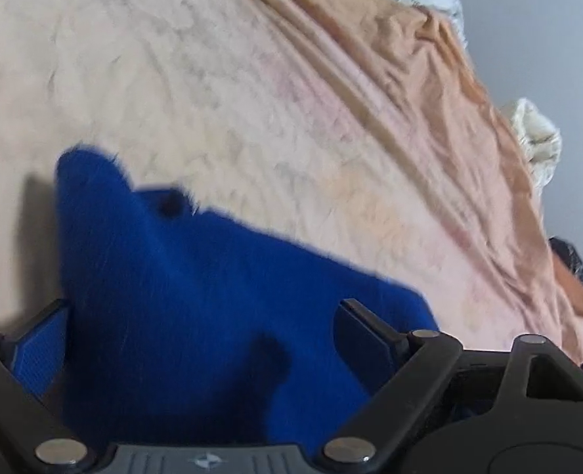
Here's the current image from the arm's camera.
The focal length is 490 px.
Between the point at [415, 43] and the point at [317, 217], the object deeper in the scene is the point at [415, 43].
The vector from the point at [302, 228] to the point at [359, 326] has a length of 7.1 in.
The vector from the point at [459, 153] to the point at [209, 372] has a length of 25.2 in.
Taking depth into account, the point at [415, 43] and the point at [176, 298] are 27.2 in apart.
